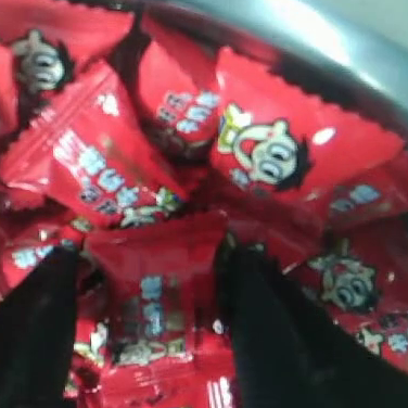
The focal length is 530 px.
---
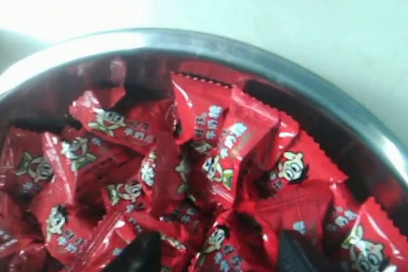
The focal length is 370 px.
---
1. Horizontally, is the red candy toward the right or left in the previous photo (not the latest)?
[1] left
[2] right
[1]
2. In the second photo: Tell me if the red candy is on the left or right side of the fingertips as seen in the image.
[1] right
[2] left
[1]
